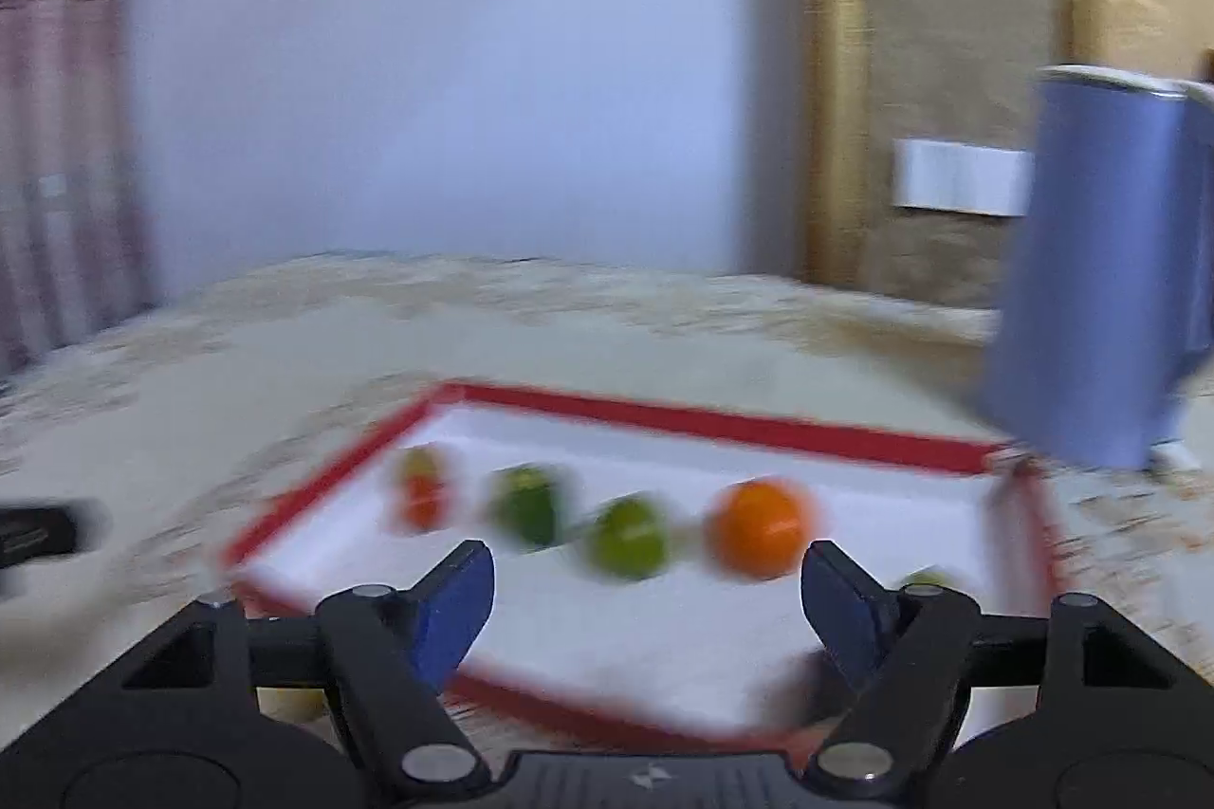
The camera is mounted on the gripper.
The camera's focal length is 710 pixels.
From the camera's viewpoint, the closer of the green tomato at pixel <627, 542> and the blue kettle is the green tomato.
In reality, the green tomato at pixel <627, 542> is 3.2cm wide.
